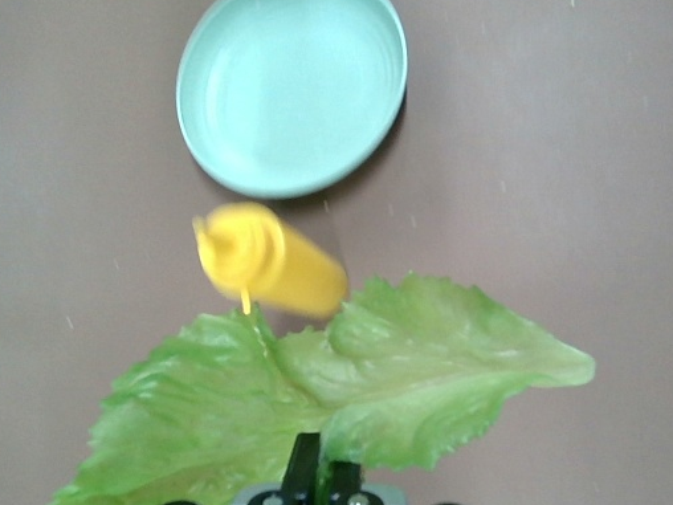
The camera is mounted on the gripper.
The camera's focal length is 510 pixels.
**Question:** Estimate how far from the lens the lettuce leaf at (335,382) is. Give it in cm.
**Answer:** about 17.0 cm

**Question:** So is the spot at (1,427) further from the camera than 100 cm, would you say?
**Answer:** no

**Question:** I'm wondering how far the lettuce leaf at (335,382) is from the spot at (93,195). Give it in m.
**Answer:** about 0.396 m

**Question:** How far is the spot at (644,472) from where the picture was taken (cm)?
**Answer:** about 31.6 cm

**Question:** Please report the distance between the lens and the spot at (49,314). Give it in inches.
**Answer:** about 18.6 in

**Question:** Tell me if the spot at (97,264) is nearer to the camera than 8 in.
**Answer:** no

